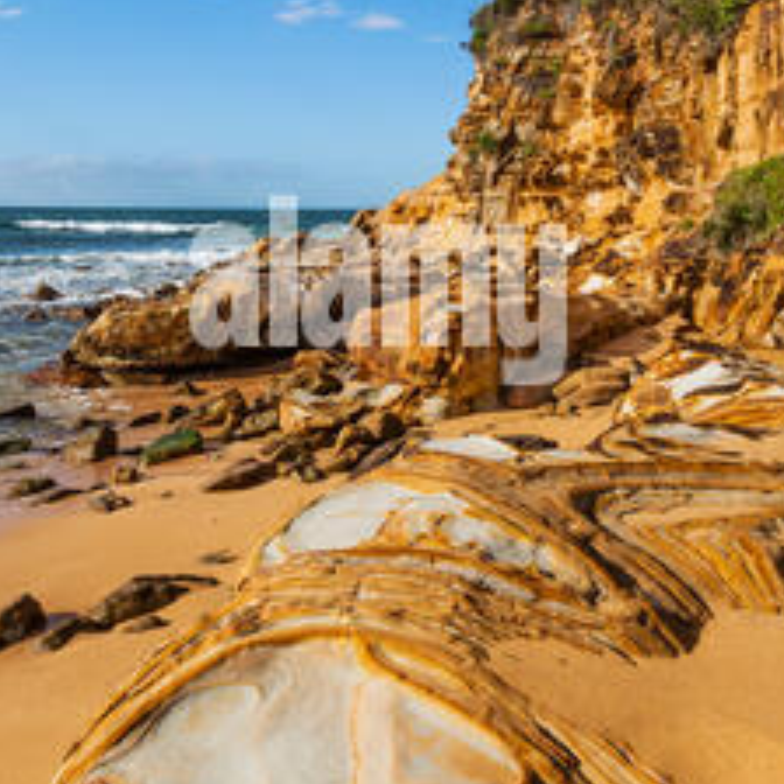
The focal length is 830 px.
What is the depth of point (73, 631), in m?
4.86
